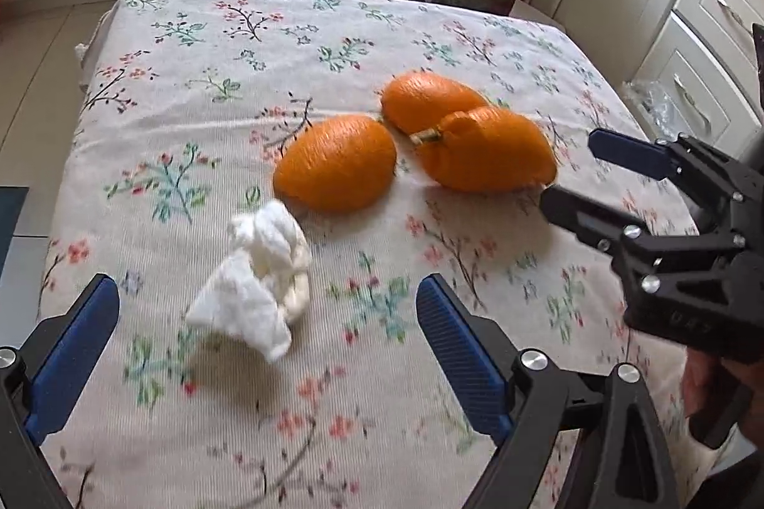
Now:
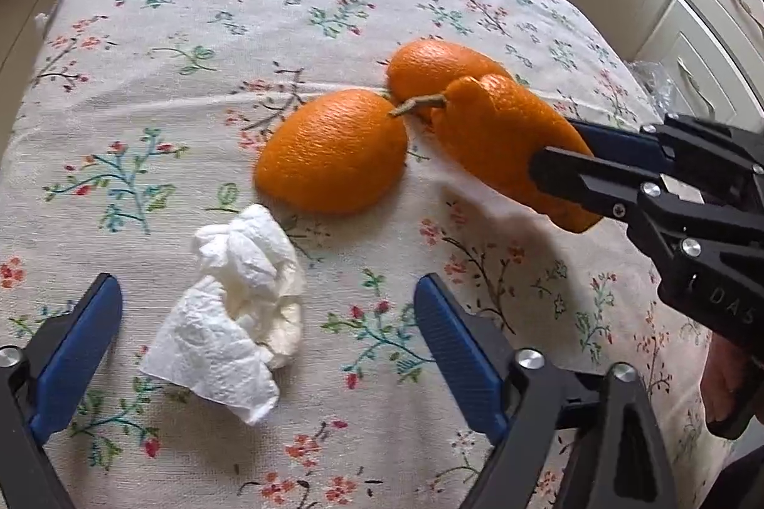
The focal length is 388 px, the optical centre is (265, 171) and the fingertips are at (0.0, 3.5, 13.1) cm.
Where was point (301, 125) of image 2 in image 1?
[310, 143]
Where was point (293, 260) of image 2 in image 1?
[304, 243]
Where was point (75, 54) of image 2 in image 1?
[124, 83]
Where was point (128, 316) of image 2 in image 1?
[175, 284]
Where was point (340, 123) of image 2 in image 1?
[341, 141]
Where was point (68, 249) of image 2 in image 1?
[127, 233]
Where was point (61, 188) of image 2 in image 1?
[120, 188]
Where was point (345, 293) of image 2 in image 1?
[343, 269]
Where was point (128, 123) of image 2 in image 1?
[173, 140]
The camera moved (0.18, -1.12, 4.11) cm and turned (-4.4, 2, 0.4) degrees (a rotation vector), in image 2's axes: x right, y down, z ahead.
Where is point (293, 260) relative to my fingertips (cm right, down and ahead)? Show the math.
Same point in image 1: (304, 243)
Lens distortion: small
With the camera's turn undone = (304, 243) rotated by (4.4, -2, -0.4) degrees = (290, 212)
Shift in y = 212 − 260 = -48 px
Pixels from centre = 212 − 171 = 41 px
Depth = (focal length × move down − pixels from centre × move ahead) / shift = (388 × (-1.12) − 41 × 4.11) / (-48) = (-434.56 − 168.51) / (-48) = -603.07 / (-48) = 12.6 cm
Right of the camera = (x − centre x) × depth / focal length = (293 − 265) × 12.6 / 388 = 0.9 cm
Down from the camera = (y − centre y) × depth / focal length = (260 − 171) × 12.6 / 388 = 2.9 cm
From the fingertips = (right, down, depth) − fingertips = (0.9, 2.9, 12.6) − (0.0, 3.5, 13.1) = (0.9, -0.6, -0.5) cm
Between the fingers? yes
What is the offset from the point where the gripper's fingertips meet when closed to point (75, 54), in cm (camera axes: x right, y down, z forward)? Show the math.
Same point in image 1: (124, 83)
Lens distortion: too large to triangulate
Depth by eye ≈ 17.0 cm
Right of the camera ≈ -9.5 cm
Down from the camera ≈ -5.8 cm
From the fingertips = (right, down, depth) − fingertips = (-9.5, -5.8, 17.0) − (0.0, 3.5, 13.1) = (-9.5, -9.3, 3.9) cm
Between the fingers? no
